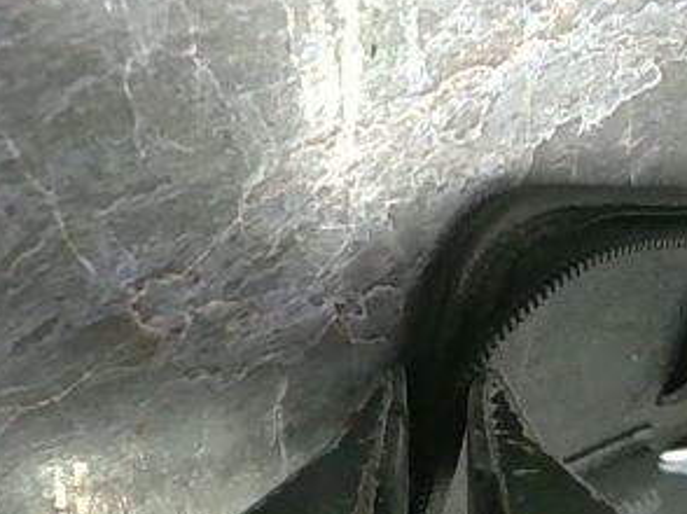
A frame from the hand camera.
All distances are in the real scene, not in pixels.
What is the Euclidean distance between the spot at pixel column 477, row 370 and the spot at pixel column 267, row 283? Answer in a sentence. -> It's about 4.1 centimeters.
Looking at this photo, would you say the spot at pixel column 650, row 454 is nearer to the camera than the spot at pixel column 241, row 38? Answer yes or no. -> no
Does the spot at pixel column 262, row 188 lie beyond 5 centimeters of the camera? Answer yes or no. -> yes
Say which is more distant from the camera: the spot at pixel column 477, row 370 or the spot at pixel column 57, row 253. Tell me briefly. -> The spot at pixel column 477, row 370.
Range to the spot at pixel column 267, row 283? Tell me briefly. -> 12.5 centimeters or so.
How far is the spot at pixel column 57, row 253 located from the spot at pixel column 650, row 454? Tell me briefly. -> 16.2 centimeters
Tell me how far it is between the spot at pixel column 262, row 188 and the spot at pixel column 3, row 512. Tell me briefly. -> Just about 5.1 centimeters.
